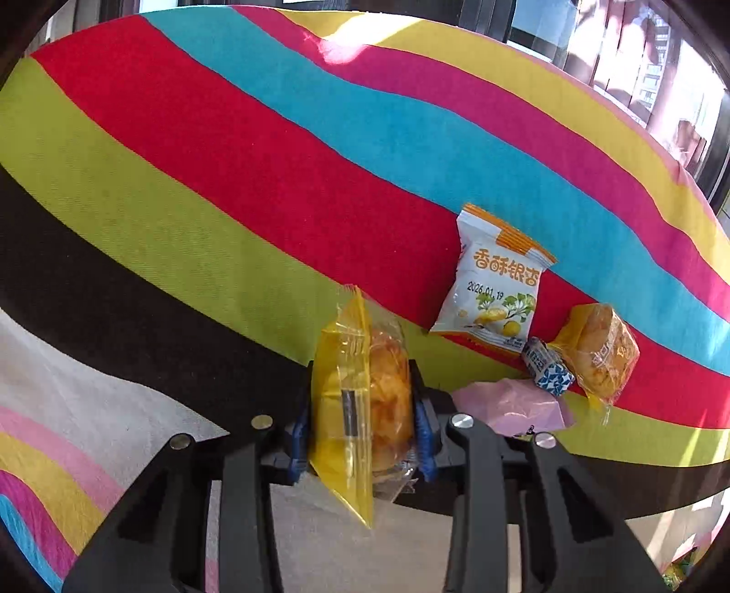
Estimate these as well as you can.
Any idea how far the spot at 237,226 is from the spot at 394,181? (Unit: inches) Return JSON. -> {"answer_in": 3.6}
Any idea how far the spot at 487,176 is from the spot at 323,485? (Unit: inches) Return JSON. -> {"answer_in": 7.4}
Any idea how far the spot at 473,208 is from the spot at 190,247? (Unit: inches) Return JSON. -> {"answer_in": 5.6}
